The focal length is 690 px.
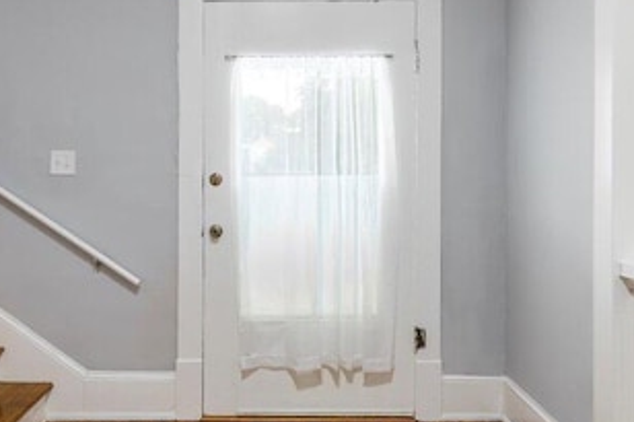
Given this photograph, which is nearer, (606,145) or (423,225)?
(606,145)

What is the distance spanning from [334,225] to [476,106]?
0.87 meters

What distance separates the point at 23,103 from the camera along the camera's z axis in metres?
3.27

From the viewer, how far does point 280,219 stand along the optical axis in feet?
10.5

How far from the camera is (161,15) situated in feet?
10.6

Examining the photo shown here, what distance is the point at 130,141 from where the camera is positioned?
3.27 metres

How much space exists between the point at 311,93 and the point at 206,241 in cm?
84

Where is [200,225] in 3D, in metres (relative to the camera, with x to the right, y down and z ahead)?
(-0.54, 0.06, 3.24)

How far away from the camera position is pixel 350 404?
3.26 meters

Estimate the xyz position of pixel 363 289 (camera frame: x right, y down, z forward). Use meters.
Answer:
(0.21, 0.36, 3.21)

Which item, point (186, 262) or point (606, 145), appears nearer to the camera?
point (606, 145)

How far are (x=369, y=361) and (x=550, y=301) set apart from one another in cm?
92

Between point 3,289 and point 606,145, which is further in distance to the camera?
point 3,289

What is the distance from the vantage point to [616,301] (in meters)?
2.17

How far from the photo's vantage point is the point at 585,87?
2350 millimetres

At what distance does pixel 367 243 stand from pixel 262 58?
984 mm

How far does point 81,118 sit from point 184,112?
50 centimetres

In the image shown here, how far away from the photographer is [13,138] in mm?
3274

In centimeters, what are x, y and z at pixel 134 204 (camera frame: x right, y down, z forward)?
(-85, -3, 328)

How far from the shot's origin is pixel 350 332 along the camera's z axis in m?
3.22

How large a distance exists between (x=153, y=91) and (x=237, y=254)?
2.82 ft
